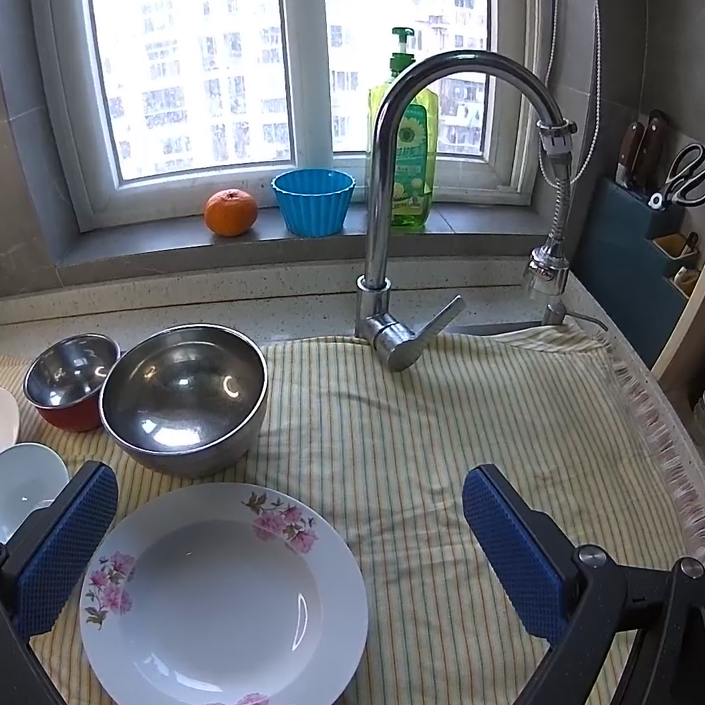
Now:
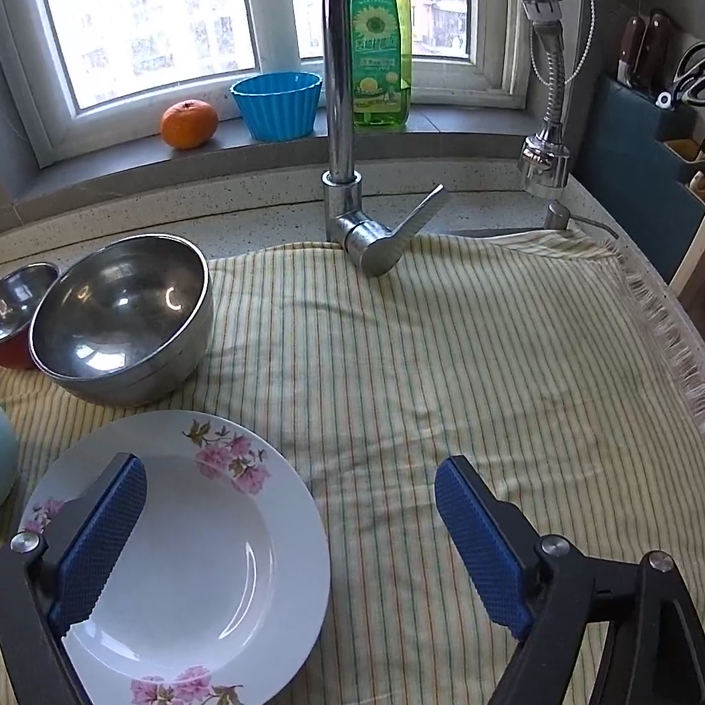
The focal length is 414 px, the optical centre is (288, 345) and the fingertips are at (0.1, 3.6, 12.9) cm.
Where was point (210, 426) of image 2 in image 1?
[266, 498]
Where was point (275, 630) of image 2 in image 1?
[322, 662]
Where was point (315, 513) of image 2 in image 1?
[356, 568]
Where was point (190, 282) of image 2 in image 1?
[244, 372]
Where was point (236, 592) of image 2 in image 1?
[289, 632]
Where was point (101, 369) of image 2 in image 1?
[169, 445]
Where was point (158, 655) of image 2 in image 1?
[218, 685]
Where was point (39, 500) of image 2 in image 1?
[105, 553]
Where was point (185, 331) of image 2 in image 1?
[250, 420]
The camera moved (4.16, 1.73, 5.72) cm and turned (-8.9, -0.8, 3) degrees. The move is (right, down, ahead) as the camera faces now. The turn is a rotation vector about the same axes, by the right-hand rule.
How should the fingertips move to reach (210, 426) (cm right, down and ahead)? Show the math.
Same point in image 1: (266, 498)
Lens distortion: small
With the camera's turn undone = (266, 498) rotated by (8.9, 0.8, -3) degrees = (279, 429)
Parallax in x = 279 - 210 = 69 px
Pixels from centre = 279 - 288 = -9 px
Depth = (focal length × move right - pixels from centre × move ahead) / parallax = (414 × 4.16 - (-9) × 5.72) / 69 = (1722.24 - (-51.48)) / 69 = 1773.72 / 69 = 25.7 cm
Right of the camera ≈ -5.0 cm
Down from the camera ≈ 5.2 cm
From the fingertips = (right, down, depth) - fingertips = (-5.0, 5.2, 25.7) - (0.1, 3.6, 12.9) = (-5.1, 1.6, 12.8) cm
Between the fingers? no
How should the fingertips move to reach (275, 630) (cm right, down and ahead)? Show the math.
Same point in image 1: (322, 662)
Lens distortion: too large to triangulate
Estimated depth ≈ 17.7 cm
Right of the camera ≈ -0.7 cm
Down from the camera ≈ 14.7 cm
From the fingertips = (right, down, depth) - fingertips = (-0.7, 14.7, 17.7) - (0.1, 3.6, 12.9) = (-0.8, 11.1, 4.8) cm
Between the fingers? no
